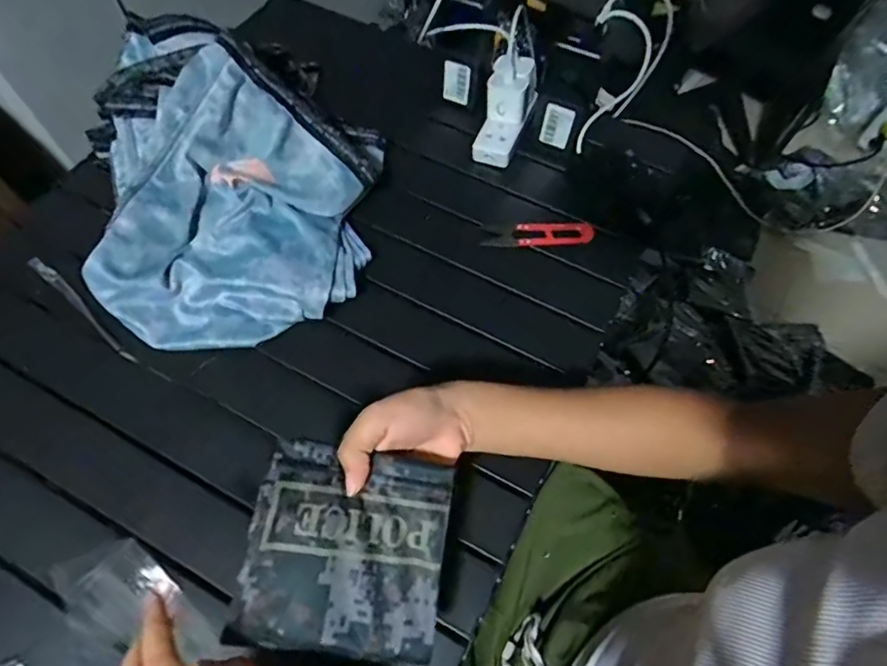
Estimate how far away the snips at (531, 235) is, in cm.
55.6
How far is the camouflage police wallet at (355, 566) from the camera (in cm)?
33.2
